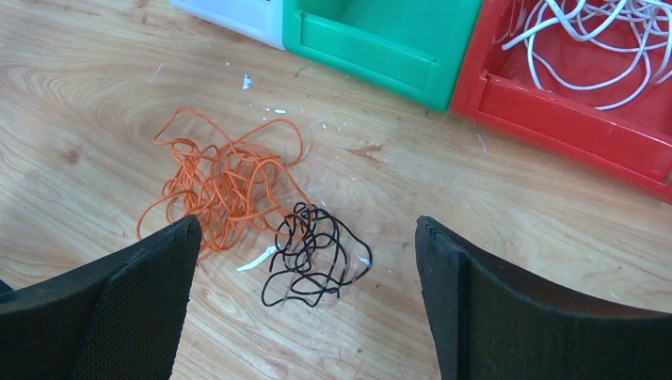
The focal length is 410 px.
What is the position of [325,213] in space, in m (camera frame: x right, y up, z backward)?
(-0.007, -0.014, -0.255)

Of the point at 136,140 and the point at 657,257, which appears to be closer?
the point at 657,257

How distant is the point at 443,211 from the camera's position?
0.797 ft

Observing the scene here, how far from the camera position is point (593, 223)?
0.719 ft

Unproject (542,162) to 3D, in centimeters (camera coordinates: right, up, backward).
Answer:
(11.9, 1.6, -23.5)

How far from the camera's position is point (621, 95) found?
0.747 feet

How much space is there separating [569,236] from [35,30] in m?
0.524

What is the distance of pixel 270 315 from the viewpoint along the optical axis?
0.840 feet

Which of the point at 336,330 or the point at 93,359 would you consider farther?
the point at 336,330

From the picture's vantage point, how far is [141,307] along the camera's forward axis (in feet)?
0.327

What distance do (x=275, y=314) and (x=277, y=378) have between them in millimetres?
37

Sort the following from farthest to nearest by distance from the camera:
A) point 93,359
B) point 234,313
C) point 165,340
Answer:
point 234,313 > point 165,340 > point 93,359

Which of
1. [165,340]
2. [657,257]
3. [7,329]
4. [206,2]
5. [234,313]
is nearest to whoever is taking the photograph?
[7,329]

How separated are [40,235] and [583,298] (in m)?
0.388

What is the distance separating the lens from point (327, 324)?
0.245 m

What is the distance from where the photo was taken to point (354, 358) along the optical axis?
235mm

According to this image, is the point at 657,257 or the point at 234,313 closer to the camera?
the point at 657,257

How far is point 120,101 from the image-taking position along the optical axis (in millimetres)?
347

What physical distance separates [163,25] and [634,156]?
365 mm

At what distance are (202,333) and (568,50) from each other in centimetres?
29.1

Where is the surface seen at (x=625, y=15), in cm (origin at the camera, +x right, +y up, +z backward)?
(16.8, 10.1, -23.4)

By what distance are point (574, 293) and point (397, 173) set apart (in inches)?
7.09

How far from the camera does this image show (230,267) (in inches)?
10.74
